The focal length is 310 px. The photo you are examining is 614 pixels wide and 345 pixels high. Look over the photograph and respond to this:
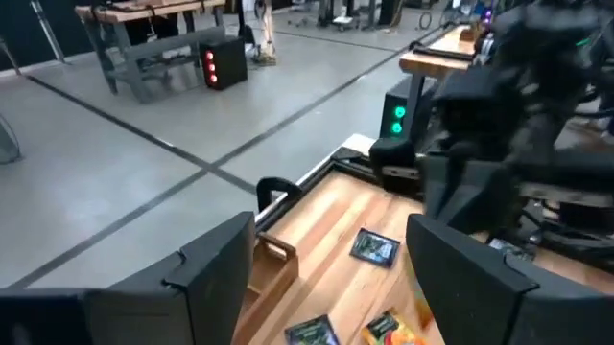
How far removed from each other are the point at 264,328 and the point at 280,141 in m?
2.098

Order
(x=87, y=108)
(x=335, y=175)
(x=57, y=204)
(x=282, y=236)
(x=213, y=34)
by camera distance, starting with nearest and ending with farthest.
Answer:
(x=282, y=236) → (x=335, y=175) → (x=57, y=204) → (x=87, y=108) → (x=213, y=34)

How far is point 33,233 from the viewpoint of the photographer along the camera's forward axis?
1699 millimetres

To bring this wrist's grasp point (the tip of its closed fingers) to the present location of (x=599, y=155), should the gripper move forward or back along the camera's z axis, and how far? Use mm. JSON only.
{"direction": "forward", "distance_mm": 82}

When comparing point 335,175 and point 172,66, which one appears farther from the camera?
point 172,66

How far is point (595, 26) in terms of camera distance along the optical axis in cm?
23.2

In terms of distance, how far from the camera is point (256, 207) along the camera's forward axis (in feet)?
6.051

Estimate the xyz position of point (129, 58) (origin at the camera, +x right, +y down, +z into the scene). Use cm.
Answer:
(-165.5, -107.4, 284.2)

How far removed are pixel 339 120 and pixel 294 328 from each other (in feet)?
8.001

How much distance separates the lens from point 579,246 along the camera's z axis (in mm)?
516

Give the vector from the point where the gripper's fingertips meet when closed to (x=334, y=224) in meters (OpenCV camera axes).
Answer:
(0.038, 0.077, 0.491)

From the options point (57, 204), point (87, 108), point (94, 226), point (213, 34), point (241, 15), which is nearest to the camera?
point (94, 226)

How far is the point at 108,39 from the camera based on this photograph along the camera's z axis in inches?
120.75

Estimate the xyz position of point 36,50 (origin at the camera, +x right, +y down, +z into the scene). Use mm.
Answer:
(-3345, -1535, 3777)

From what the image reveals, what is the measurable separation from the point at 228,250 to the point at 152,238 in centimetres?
181.3

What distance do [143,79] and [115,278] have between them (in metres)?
2.504

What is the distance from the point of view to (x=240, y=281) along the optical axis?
0.090 metres

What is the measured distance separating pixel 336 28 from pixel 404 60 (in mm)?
4329

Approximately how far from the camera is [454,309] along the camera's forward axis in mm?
79

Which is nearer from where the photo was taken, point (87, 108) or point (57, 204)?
point (57, 204)

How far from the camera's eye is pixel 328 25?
5.406 meters

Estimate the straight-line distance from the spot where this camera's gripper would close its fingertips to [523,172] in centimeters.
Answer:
18.6

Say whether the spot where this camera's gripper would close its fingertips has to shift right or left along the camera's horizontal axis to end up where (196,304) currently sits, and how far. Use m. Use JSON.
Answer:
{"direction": "left", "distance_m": 0.033}

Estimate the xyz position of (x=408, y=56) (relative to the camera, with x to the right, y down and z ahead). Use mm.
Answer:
(491, -592, 1535)

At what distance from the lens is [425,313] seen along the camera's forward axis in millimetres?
451

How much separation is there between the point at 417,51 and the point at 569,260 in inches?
50.56
